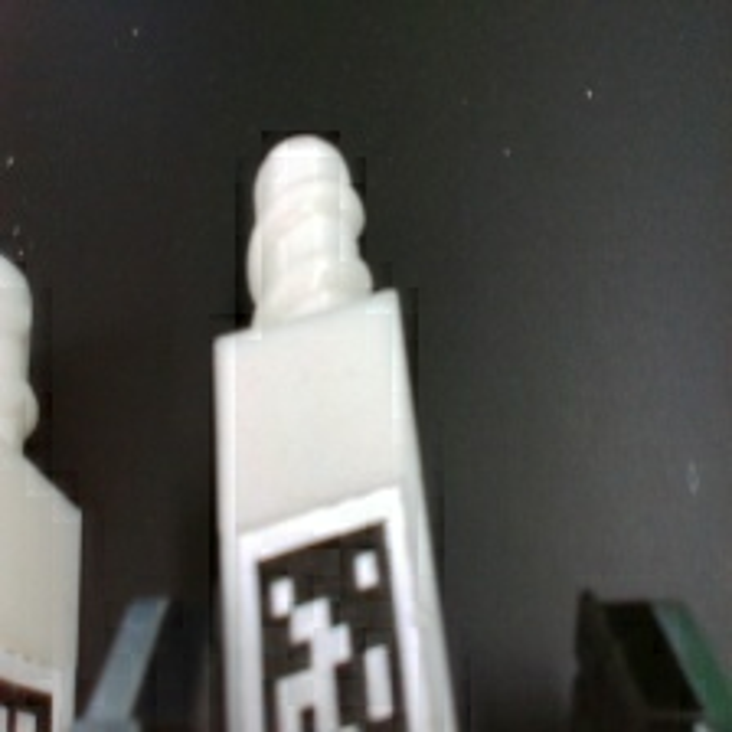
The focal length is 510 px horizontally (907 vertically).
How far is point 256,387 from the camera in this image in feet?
0.251

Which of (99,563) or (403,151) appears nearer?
(99,563)

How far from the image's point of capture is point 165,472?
11.1 centimetres

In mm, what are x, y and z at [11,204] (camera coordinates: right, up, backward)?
(-90, 22, -130)

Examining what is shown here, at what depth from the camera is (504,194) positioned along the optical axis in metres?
0.127

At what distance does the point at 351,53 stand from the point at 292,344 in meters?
0.076

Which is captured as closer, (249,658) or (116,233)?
(249,658)

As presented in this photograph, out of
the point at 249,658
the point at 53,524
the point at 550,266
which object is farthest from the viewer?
the point at 550,266

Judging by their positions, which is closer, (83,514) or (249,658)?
(249,658)

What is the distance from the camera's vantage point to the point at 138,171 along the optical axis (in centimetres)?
13.2

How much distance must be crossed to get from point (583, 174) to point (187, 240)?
98 millimetres

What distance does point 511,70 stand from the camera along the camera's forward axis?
137 mm

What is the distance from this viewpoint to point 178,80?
0.139 meters

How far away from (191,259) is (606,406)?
9.7 centimetres

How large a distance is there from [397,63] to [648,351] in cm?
7.4

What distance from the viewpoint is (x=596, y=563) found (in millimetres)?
104

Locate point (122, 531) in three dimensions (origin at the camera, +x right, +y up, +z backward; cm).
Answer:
(-5.2, -2.0, -10.8)

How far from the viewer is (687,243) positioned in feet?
0.401

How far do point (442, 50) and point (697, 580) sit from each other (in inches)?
3.64

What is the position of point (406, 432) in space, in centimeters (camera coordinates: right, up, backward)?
(0.6, -0.7, -8.4)

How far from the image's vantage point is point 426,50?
139 mm

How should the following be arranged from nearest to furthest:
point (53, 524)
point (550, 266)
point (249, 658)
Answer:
point (249, 658), point (53, 524), point (550, 266)
